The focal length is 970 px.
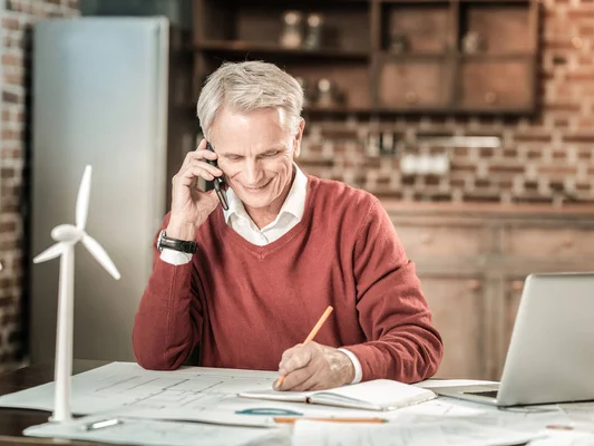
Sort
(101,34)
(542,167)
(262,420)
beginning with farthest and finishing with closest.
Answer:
(542,167)
(101,34)
(262,420)

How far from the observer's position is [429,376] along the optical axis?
193cm

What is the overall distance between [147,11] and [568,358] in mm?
3281

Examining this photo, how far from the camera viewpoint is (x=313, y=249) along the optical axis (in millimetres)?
2133

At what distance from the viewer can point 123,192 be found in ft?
13.5

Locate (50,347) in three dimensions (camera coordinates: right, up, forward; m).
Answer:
(-1.07, -0.54, 4.21)

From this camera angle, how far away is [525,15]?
4787 millimetres

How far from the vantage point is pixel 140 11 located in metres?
4.41

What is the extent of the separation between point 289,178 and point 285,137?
12 cm

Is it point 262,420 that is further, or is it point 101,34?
point 101,34

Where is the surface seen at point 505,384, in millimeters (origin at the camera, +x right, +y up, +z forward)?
(335, -259, 1551)

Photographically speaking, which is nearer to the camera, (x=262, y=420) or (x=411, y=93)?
(x=262, y=420)

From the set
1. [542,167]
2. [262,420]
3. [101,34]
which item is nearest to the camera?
[262,420]

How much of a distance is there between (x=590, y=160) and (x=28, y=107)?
8.91 feet

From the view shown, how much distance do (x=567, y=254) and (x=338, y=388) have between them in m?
2.78

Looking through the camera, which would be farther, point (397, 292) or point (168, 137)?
point (168, 137)

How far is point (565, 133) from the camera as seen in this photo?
483cm

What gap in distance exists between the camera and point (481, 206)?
14.2 feet

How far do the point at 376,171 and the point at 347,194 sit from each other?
2.79 meters

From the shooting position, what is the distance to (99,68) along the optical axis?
4.13m

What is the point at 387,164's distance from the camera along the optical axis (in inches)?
196

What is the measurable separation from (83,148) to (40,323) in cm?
78

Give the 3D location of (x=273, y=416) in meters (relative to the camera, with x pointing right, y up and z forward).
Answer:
(-0.04, -0.29, 1.48)
